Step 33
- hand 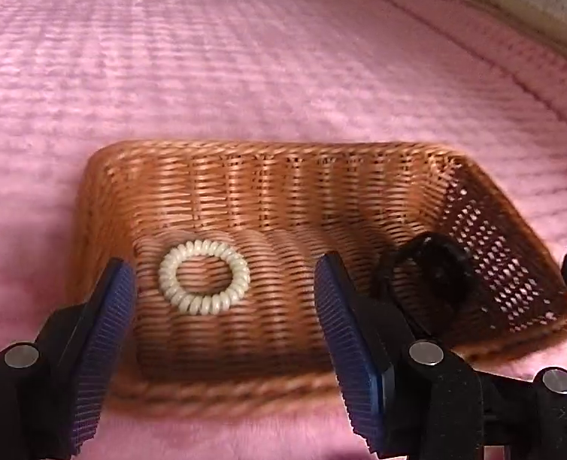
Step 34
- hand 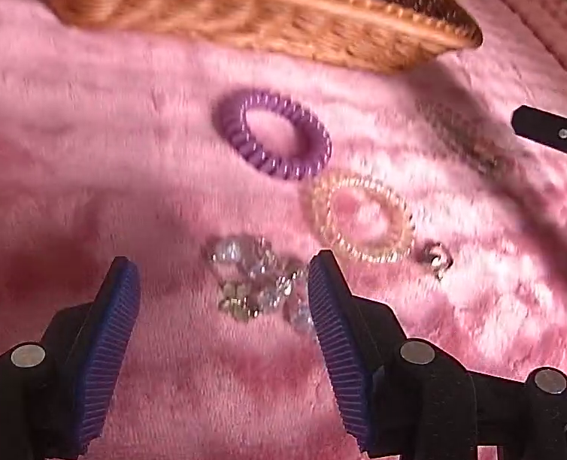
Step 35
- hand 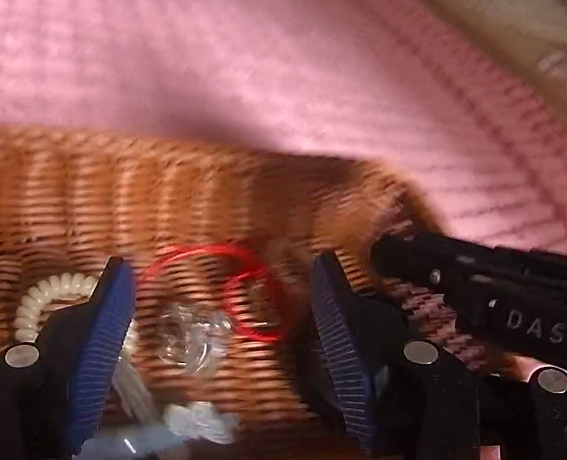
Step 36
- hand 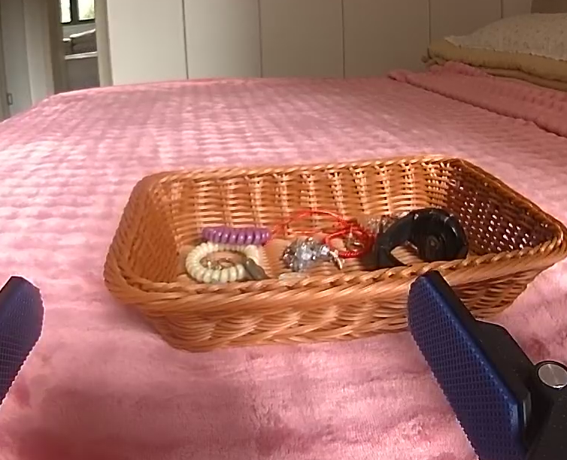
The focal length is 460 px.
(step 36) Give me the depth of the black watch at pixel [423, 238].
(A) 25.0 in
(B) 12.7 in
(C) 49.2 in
(B)
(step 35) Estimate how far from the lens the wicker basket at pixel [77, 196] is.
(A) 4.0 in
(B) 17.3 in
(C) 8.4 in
(C)
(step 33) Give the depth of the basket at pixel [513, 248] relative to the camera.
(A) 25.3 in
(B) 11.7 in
(B)
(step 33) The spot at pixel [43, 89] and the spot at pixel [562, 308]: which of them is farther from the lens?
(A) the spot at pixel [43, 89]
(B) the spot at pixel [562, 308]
(A)
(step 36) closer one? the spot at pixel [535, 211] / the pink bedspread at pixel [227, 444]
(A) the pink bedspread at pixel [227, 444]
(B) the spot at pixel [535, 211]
(A)
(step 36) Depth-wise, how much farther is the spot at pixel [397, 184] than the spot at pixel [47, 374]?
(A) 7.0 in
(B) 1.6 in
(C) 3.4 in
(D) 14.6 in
(A)
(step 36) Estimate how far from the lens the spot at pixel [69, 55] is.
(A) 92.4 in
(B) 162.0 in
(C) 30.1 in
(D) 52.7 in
(B)
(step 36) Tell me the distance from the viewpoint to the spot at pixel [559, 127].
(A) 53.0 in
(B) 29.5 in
(B)
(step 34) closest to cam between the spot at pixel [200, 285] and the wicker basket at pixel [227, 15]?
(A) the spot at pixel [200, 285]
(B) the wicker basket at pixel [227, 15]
(A)
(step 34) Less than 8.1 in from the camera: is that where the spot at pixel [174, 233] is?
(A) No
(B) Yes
(B)
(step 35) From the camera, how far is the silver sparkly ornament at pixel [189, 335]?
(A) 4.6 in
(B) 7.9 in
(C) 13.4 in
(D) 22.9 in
(B)
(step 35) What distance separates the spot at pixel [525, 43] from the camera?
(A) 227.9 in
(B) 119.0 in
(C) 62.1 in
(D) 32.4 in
(D)
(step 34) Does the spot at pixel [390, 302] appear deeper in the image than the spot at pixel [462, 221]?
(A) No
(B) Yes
(A)
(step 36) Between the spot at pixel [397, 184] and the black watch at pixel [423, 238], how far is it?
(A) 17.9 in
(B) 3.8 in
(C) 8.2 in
(B)
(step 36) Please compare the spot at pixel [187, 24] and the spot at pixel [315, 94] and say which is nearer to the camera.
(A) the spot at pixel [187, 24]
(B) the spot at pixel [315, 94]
(B)
